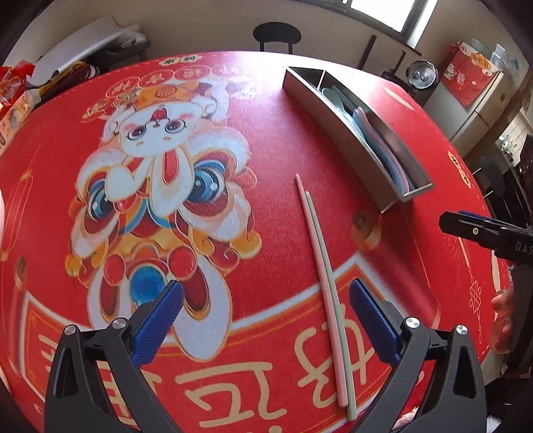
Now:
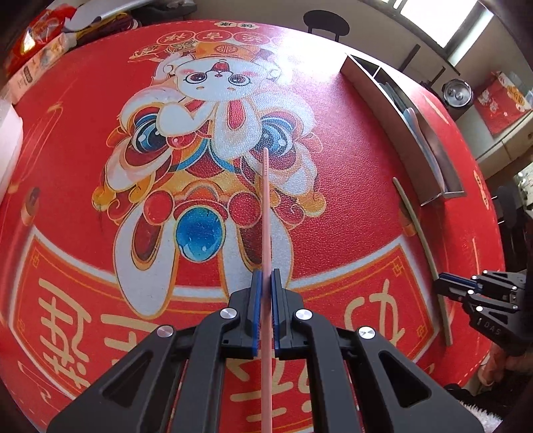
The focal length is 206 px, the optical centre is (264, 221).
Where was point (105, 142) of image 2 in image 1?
[68, 212]
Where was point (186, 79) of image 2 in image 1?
[128, 136]
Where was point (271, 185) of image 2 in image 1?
[204, 234]
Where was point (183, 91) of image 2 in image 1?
[125, 150]
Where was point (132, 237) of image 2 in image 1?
[99, 298]
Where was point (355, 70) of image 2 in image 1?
[295, 82]
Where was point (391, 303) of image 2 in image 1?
[351, 326]
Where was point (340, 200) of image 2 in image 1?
[278, 232]
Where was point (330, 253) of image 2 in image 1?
[270, 291]
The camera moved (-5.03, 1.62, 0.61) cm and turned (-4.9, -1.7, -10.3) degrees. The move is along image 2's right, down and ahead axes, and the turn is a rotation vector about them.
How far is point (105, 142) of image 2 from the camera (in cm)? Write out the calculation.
In image 1: (68, 212)
Lens distortion: too large to triangulate
Depth by eye ≈ 14.4 cm
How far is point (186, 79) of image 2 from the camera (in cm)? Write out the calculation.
In image 1: (128, 136)
Lens distortion: too large to triangulate
Depth by eye ≈ 19.1 cm
